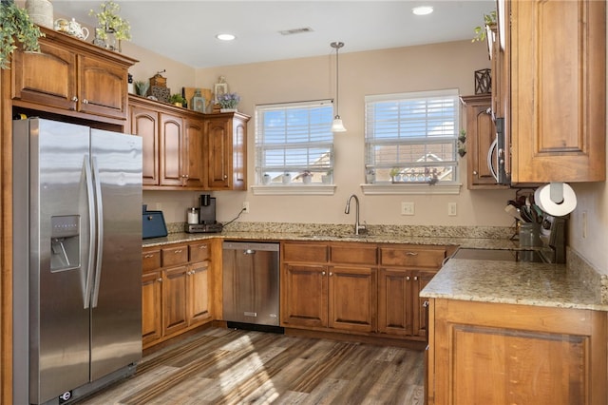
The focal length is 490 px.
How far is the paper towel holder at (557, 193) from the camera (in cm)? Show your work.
Endpoints: (556, 182), (556, 204)
Actual span ≈ 9.0 cm
Span in the image = 204 - 182 = 22 px
Distance from the camera = focal length × actual span / span in the image = 490 × 9.0 / 22 = 200.5 cm
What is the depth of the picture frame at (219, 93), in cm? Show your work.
Endpoints: (217, 82), (217, 102)
Actual span ≈ 20.3 cm
Span in the image = 102 - 82 = 20 px
Distance from the camera = focal length × actual span / span in the image = 490 × 20.3 / 20 = 497.4 cm
